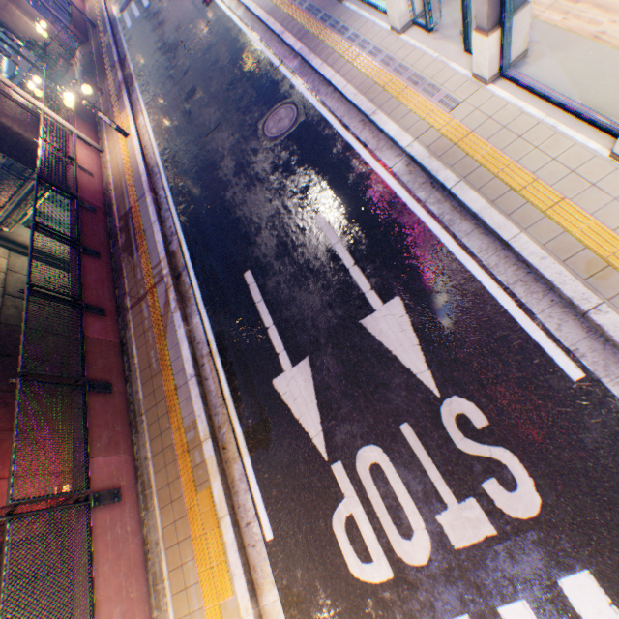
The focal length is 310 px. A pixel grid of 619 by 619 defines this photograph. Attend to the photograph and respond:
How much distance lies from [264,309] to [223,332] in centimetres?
117

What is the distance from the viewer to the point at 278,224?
734 centimetres

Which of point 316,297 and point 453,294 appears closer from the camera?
point 453,294

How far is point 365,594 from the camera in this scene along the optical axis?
429 centimetres

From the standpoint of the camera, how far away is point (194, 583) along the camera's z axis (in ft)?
17.4

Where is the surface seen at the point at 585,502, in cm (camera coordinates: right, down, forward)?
(318, 222, 356)

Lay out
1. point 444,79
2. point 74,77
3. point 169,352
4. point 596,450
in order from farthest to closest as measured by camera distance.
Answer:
1. point 74,77
2. point 169,352
3. point 444,79
4. point 596,450

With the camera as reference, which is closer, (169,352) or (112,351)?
(169,352)

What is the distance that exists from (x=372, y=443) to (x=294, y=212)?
202 inches

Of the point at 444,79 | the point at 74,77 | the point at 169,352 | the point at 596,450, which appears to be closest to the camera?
the point at 596,450

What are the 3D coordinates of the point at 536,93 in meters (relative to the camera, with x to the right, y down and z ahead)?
(3.70, -3.52, 5.04)

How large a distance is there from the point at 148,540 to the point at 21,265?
21150 millimetres

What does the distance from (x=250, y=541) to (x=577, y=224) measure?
7.00 m

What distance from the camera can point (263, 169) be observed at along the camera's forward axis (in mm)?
8234

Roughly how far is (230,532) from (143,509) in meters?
2.26

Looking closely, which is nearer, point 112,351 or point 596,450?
point 596,450

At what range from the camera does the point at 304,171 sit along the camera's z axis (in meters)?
7.48

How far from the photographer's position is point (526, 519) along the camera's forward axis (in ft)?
12.3

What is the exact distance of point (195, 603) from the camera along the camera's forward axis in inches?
204

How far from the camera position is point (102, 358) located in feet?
25.0

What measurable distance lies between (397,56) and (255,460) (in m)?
9.00

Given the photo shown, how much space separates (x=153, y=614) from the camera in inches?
214

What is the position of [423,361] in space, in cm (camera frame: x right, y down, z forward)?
(179, 81, 487)
